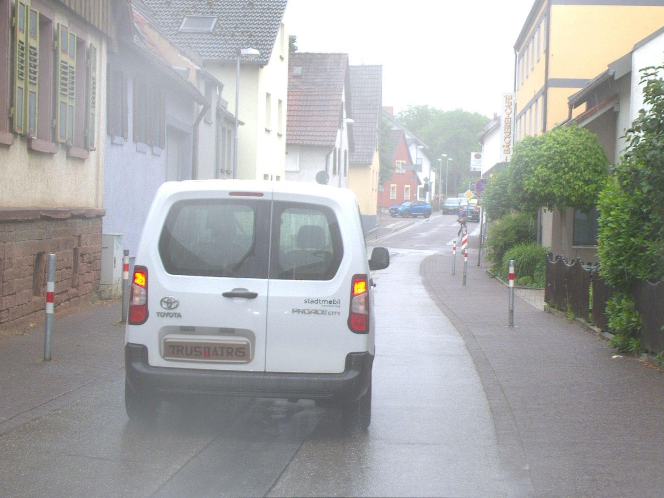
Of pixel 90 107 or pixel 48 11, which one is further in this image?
pixel 90 107

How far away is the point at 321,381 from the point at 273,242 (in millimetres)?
984

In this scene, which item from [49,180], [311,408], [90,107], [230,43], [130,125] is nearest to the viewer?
[311,408]

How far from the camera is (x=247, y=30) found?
48853 millimetres

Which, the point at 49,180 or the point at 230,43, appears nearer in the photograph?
the point at 49,180

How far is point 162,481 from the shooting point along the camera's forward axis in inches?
330

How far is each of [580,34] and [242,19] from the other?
460 inches

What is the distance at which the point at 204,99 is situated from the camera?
36.3 m

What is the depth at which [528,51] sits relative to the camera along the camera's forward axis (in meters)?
66.1

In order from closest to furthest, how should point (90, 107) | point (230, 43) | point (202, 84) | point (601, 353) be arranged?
point (601, 353)
point (90, 107)
point (202, 84)
point (230, 43)

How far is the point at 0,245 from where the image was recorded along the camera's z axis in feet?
49.5

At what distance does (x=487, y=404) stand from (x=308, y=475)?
10.3 feet

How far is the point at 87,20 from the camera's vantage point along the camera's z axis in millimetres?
19613

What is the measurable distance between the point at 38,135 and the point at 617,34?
3296cm

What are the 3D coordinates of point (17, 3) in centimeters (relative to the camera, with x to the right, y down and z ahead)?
(-350, -271, 1585)

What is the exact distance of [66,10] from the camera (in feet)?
60.3

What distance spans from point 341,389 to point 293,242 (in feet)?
3.40

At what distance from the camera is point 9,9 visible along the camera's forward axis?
15.8 m

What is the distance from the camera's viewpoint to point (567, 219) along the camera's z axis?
36.1m

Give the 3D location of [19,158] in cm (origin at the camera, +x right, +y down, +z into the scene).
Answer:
(-352, -101, 1601)

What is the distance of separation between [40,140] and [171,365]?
772cm

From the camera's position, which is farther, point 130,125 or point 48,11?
point 130,125

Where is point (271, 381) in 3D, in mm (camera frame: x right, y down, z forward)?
(-404, 879, 9541)
